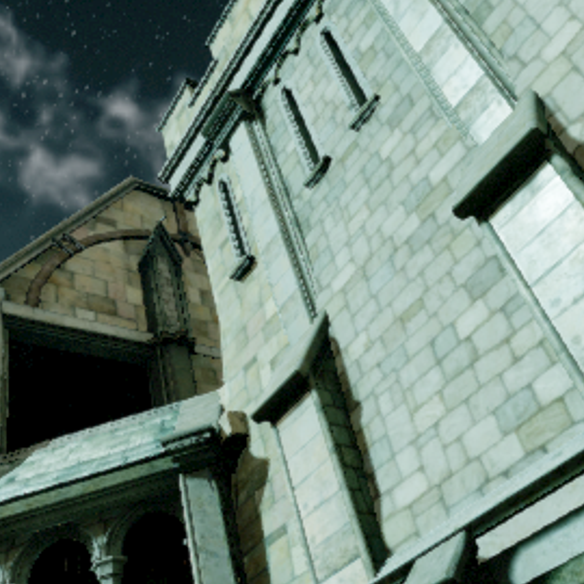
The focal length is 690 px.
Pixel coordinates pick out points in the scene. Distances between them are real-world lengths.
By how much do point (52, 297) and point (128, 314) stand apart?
1.84m

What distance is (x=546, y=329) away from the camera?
545 cm

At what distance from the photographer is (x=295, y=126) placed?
35.0ft

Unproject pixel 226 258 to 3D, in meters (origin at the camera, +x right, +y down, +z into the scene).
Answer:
(-1.12, -0.54, 11.46)

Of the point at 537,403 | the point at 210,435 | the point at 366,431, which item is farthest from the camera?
the point at 210,435

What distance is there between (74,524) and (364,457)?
456cm

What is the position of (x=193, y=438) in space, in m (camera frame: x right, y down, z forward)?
(-1.28, 1.88, 8.75)

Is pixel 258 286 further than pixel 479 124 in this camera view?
Yes

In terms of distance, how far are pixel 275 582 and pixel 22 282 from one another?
9900 mm

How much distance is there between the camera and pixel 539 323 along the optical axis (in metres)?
5.51

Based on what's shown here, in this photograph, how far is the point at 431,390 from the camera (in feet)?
22.2

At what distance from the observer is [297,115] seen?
35.8 ft

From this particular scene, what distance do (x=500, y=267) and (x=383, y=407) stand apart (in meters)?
1.87

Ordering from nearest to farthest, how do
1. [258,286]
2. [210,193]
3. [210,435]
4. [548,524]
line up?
[548,524], [210,435], [258,286], [210,193]

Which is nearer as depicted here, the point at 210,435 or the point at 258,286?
the point at 210,435

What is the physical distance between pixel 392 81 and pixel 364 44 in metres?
1.04

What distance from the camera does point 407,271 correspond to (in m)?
7.61

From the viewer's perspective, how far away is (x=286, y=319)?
9.16 metres

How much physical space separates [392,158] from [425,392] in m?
3.06

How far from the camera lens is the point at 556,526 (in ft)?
16.8

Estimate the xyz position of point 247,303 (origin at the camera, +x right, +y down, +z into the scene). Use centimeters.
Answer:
(-70, 20, 1052)

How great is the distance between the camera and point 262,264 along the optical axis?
10474mm
